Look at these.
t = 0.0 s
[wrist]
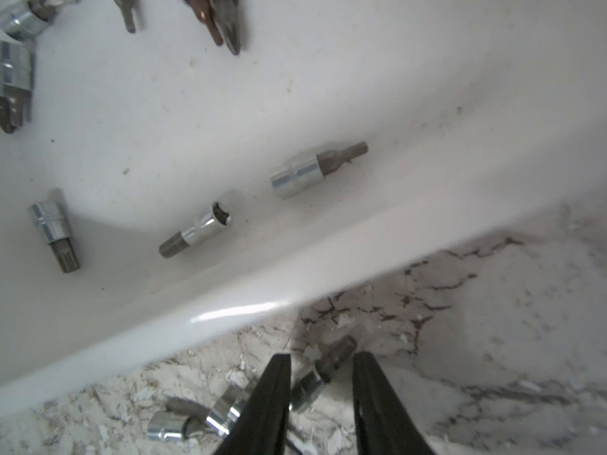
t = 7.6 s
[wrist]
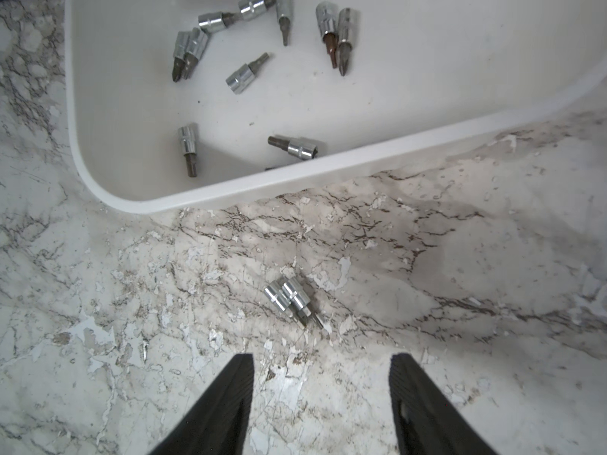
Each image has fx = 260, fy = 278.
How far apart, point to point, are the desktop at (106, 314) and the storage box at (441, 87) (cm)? 27.8
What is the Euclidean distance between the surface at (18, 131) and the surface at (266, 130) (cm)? 24.6
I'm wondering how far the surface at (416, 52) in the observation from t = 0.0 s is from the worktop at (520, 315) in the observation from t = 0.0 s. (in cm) 8.6
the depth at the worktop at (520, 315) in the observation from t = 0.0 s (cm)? 8.0
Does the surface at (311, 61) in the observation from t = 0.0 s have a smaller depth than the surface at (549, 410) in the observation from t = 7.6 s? yes
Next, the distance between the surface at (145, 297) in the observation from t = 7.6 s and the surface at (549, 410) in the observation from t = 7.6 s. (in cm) 25.7
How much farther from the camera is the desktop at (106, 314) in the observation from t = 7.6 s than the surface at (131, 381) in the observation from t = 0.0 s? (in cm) 7.1
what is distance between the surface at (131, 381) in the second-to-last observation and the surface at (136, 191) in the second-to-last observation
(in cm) 9.0
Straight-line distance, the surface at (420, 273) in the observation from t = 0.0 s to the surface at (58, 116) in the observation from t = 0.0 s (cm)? 17.2
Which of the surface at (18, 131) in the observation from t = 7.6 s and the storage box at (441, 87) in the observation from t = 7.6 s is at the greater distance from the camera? surface at (18, 131) in the observation from t = 7.6 s
